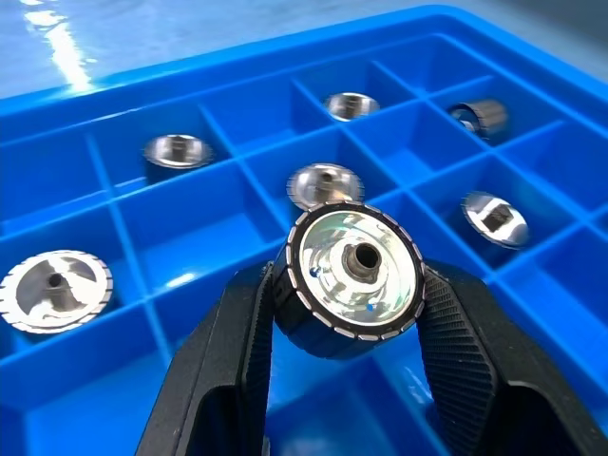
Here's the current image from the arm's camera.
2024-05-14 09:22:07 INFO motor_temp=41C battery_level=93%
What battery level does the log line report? 93%
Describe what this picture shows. A black gripper holds a round metal part with a dark ribbed side above a blue divided tray, where several similar parts sit in separate compartments.
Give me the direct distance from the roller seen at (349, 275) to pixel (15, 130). Approximately 15.0 cm.
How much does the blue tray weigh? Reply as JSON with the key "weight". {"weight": "can't tell from the photo"}
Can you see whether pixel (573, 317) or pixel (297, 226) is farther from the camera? Pixel (573, 317).
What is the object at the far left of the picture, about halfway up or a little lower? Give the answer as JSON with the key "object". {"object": "a round, silvery metal part with a notched rim and a post in its middle"}
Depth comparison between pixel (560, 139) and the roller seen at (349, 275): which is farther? Pixel (560, 139).
